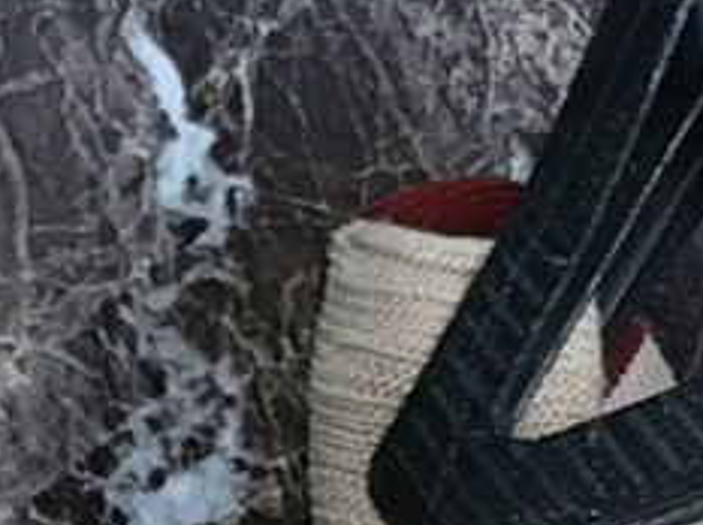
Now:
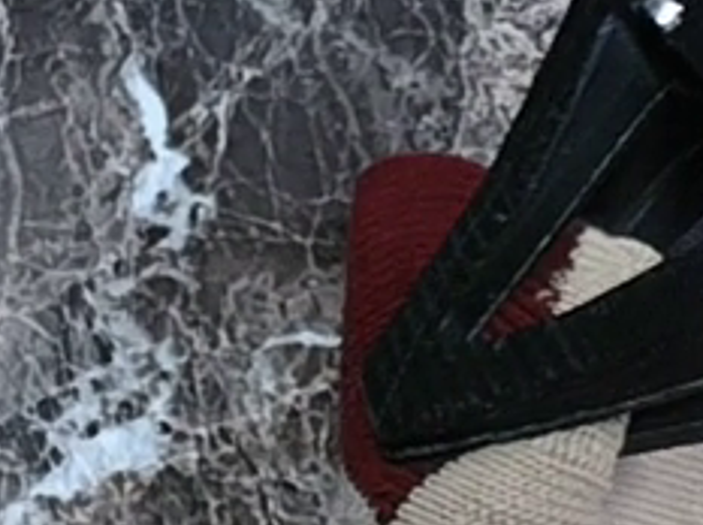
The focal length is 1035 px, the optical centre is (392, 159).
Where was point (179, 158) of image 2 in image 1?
[204, 133]
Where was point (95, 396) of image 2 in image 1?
[153, 438]
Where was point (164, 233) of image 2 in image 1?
[201, 227]
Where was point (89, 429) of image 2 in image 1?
[153, 480]
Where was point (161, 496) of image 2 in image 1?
out of view
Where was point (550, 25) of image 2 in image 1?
out of view
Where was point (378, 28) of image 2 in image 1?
out of view
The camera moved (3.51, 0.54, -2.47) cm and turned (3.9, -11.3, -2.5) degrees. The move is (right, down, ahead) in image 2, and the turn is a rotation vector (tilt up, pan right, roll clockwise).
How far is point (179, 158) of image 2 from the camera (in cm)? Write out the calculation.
In image 1: (204, 133)
Lens distortion: small
With the camera's turn undone = (204, 133) rotated by (-3.9, 11.3, 2.5) degrees = (410, 200)
Disparity in x = 410 − 179 = 231 px
Pixels from centre = 410 − 392 = 18 px
Depth = (focal length × move right − pixels from centre × move ahead) / disparity = (1035 × 3.51 − 18 × (-2.47)) / 231 = (3632.85 − (-44.46)) / 231 = 3677.31 / 231 = 15.9 cm
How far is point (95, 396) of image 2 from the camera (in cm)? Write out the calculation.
In image 1: (153, 438)
Lens distortion: too large to triangulate
Depth ≈ 13.7 cm
